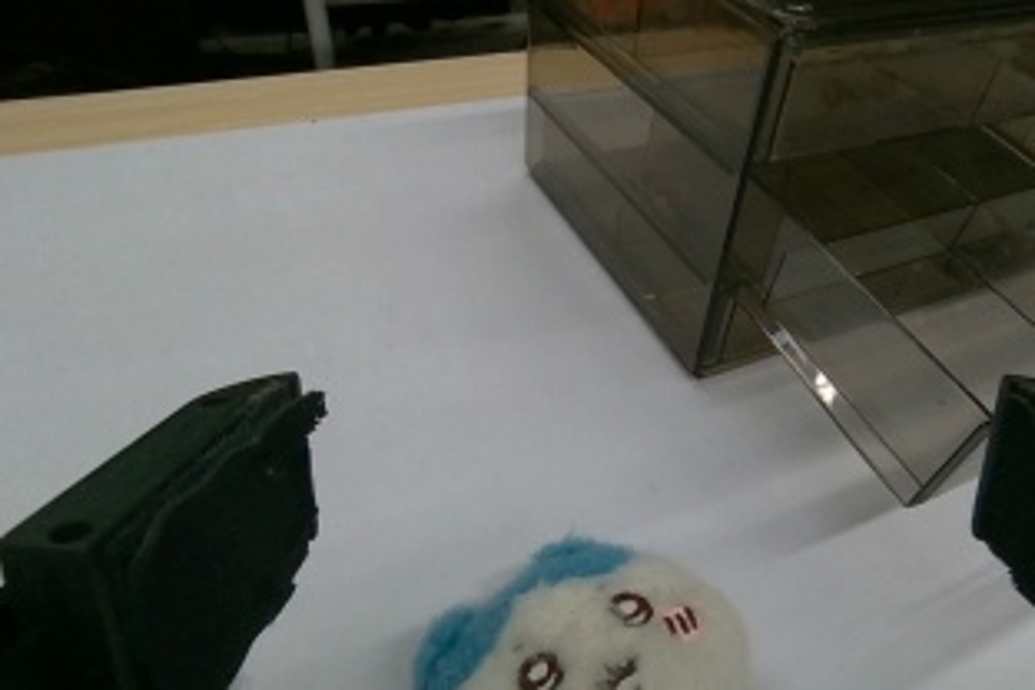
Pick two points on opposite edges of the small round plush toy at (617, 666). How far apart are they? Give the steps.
True span ≈ 6.3 cm
Edges: (416, 666), (748, 666)
Apparent span = 748 − 416 = 332 px
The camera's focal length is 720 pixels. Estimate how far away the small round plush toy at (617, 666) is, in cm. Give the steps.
Depth = focal length × true span / apparent span = 720 × 6.3 / 332 = 13.7 cm
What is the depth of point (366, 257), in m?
0.252
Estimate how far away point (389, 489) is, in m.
0.186
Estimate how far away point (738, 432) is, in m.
0.211
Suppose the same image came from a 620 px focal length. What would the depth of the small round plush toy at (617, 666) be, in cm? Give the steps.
Depth = focal length × true span / apparent span = 620 × 6.3 / 332 = 11.8 cm
